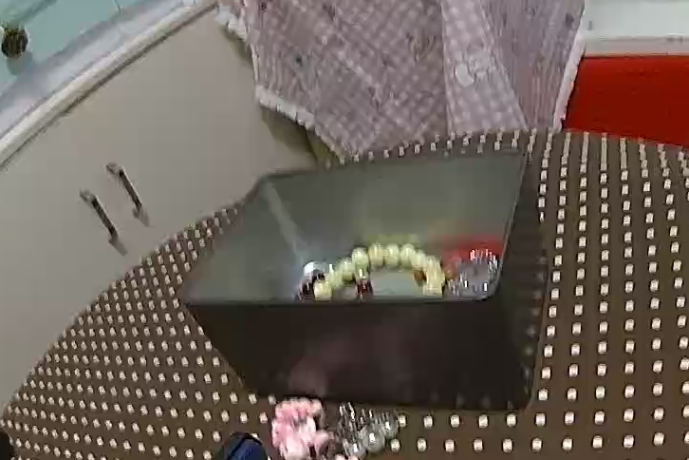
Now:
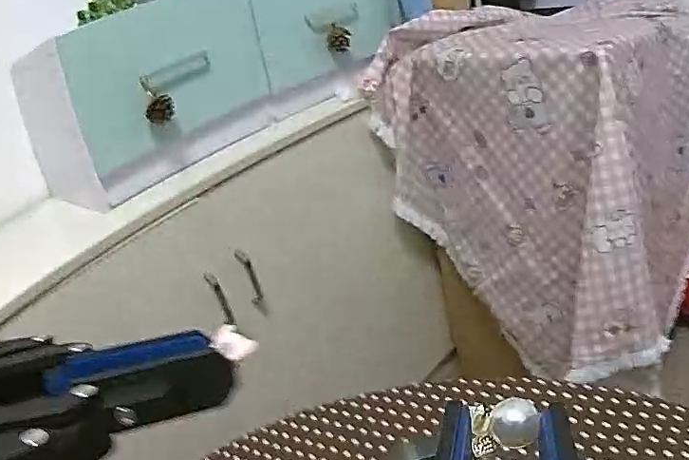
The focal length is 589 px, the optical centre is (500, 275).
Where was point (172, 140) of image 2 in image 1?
[30, 71]
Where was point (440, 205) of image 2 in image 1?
[302, 88]
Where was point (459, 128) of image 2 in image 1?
[308, 5]
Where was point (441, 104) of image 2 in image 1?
out of view
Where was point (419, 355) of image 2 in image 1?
hidden
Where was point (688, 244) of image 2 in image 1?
[556, 85]
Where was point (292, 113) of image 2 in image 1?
[143, 26]
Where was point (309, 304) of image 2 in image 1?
[189, 207]
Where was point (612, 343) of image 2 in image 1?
hidden
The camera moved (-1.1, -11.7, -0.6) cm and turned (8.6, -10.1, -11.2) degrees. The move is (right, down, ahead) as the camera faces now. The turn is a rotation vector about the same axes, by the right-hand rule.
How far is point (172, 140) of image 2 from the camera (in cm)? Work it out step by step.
Same point in image 1: (30, 71)
Lens distortion: too large to triangulate
Depth by eye ≈ 84.8 cm
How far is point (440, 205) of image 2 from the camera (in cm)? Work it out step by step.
Same point in image 1: (302, 88)
Lens distortion: too large to triangulate
Depth by eye ≈ 121.2 cm
